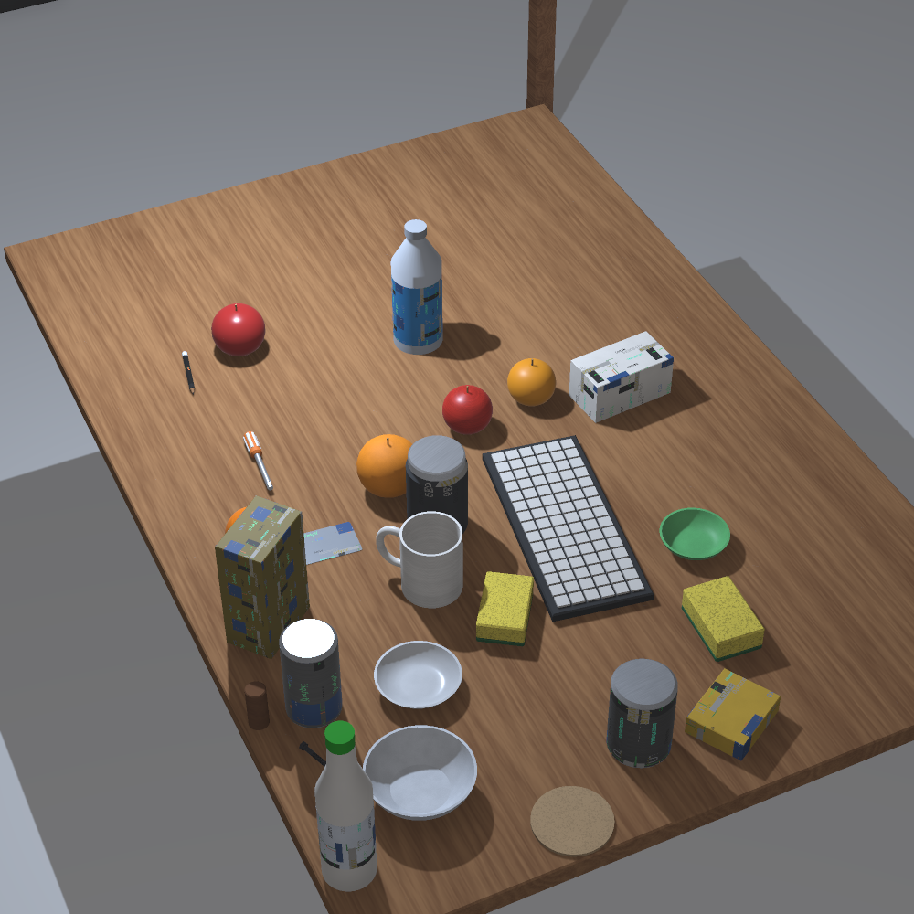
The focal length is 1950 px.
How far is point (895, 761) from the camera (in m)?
3.11
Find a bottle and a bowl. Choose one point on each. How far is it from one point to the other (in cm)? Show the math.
Bottle: pixel (345, 813), depth ~ 199.1 cm
Bowl: pixel (420, 771), depth ~ 219.6 cm
Difference in the image plane ~ 7.4 cm
Depth difference = 219.6 - 199.1 = 20.5 cm
Distance = sqrt(difference in the image plane**2 + depth difference**2) = sqrt(7.4**2 + 20.5**2) = 21.8 cm
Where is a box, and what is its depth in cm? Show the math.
Pixel: (732, 714)
Opposite edges: (702, 698), (763, 730)
Apparent size = sqrt((763 - 702)**2 + (730 - 698)**2) = 69 px
Physical size ~ 7.8 cm
Depth = focal length * physical size / apparent size = 1950 * 7.8 / 69 = 220.4 cm
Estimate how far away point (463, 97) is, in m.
4.54
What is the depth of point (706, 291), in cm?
283.8
